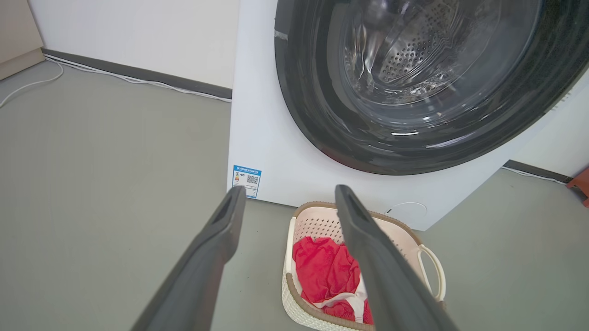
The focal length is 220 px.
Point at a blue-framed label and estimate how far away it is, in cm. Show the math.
Position in the image: (246, 175)
Opposite edges: (232, 179), (259, 184)
Apparent span = √((259 - 232)² + (184 - 179)²) = 27 px
Physical span ≈ 6.6 cm
Distance = focal length · physical span / apparent span = 220 · 6.6 / 27 = 53.8 cm
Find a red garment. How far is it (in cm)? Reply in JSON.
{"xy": [328, 269], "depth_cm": 48.1}
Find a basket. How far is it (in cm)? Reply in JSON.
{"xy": [314, 221], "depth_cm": 50.3}
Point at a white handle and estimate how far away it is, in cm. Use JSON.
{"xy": [424, 248], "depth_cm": 45.0}
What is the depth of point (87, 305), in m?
0.361
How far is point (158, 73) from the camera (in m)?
0.851
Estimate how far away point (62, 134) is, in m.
0.620
